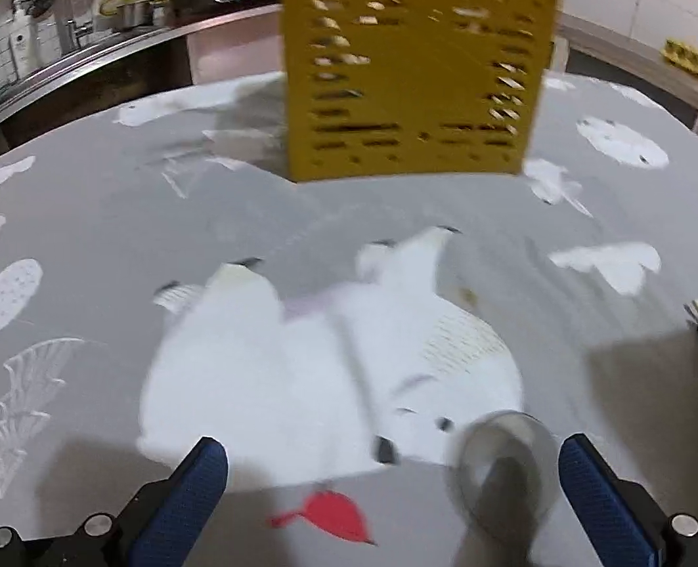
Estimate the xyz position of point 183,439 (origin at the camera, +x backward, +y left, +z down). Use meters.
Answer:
(-0.129, 0.060, 0.054)

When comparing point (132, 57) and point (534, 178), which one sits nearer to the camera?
point (534, 178)

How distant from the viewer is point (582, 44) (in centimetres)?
92.5

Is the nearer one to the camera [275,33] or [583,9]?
[275,33]

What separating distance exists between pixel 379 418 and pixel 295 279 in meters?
0.076

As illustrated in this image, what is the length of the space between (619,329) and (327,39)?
202 mm

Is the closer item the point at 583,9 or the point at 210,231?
the point at 210,231

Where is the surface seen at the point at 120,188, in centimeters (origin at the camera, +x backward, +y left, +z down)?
(-24.6, 15.9, -6.9)

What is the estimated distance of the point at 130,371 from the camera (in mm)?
149

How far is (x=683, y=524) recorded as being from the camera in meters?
0.050

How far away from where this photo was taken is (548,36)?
0.183m

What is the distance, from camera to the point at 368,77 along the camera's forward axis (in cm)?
19.9

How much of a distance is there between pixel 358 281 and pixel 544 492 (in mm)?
116

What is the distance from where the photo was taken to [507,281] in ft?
0.585

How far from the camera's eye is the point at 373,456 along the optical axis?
0.125m

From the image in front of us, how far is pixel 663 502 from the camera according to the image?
0.101 metres

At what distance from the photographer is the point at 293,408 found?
138 millimetres

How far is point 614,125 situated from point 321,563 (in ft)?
1.457

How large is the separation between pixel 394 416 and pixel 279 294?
7.5cm

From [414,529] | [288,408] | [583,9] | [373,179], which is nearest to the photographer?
[414,529]

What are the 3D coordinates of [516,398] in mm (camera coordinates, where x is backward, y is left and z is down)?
(-137, -62, 42)

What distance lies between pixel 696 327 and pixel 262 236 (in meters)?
0.237

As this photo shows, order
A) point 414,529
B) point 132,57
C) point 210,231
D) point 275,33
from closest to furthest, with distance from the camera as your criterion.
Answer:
1. point 414,529
2. point 210,231
3. point 132,57
4. point 275,33
